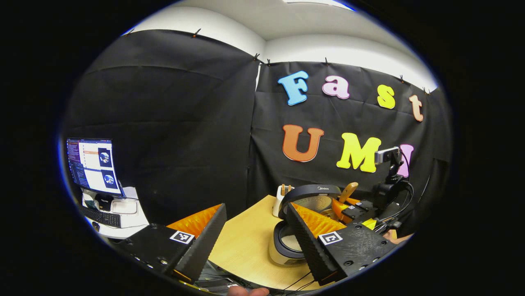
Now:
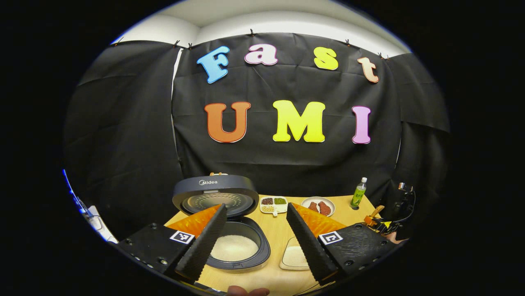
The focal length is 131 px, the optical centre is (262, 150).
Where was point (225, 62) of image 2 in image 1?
[305, 88]
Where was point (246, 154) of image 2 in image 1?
[311, 173]
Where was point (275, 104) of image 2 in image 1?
[343, 135]
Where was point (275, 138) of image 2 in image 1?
[338, 164]
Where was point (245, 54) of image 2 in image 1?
[322, 84]
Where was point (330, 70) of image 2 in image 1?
[388, 108]
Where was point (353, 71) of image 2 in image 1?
[405, 110]
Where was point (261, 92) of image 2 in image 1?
[333, 123]
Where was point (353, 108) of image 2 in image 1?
[401, 146]
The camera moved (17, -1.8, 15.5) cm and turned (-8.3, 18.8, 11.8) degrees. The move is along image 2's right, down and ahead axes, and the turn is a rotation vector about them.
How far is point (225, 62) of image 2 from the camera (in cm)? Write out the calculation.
In image 1: (305, 88)
Lens distortion: too large to triangulate
Depth by eye ≈ 67.1 cm
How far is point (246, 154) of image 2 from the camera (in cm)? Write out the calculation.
In image 1: (311, 173)
Lens distortion: too large to triangulate
Depth by eye ≈ 82.3 cm
